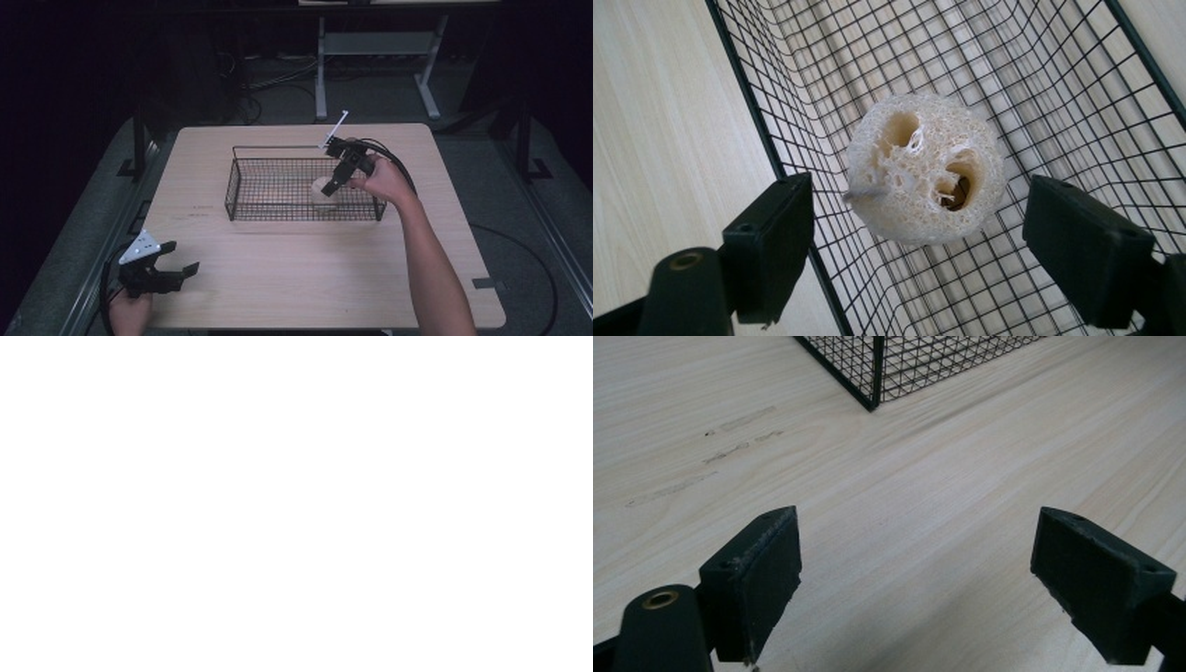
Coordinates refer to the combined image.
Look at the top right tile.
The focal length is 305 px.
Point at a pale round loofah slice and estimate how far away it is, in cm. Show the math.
Pixel: (924, 180)
Edge pixels: (848, 166), (1003, 174)
Apparent size = √((1003 − 848)² + (174 − 166)²) = 155 px
Physical size ≈ 5.7 cm
Depth = focal length × physical size / apparent size = 305 × 5.7 / 155 = 11.2 cm
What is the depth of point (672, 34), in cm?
22.9
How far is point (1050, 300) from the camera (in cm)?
17.7
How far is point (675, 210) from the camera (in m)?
0.218
